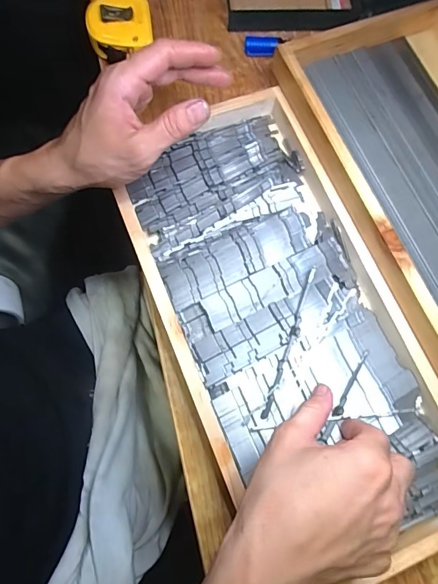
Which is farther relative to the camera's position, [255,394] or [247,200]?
[247,200]

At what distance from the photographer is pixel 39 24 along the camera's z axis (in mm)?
822

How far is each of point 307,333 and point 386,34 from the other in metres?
0.328

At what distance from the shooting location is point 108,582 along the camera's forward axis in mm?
403

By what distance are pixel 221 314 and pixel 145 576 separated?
0.348 metres

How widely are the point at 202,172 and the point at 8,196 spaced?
0.175 m

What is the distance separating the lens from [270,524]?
230 mm

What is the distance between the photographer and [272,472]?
0.820 ft

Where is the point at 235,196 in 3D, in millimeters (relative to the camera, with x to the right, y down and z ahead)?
(16, -92, 381)

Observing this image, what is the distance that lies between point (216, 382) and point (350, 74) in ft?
1.100

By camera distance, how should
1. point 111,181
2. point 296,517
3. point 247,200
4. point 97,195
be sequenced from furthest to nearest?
point 97,195, point 247,200, point 111,181, point 296,517

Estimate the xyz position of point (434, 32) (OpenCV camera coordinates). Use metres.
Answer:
(0.228, -0.275, 0.419)

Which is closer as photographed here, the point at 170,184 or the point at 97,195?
the point at 170,184

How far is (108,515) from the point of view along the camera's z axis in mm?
439

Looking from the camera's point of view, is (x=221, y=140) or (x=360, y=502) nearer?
(x=360, y=502)

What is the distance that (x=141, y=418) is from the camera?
0.535 metres

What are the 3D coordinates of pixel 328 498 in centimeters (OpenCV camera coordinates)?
(6.3, 12.0, 23.0)

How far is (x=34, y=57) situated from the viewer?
2.949ft

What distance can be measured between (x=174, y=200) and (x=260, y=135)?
11.3 centimetres

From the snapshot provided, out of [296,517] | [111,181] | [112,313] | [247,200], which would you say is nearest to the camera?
[296,517]

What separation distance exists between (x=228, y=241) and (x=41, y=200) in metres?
0.169

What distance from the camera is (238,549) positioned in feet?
0.754

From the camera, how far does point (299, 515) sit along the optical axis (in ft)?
0.752
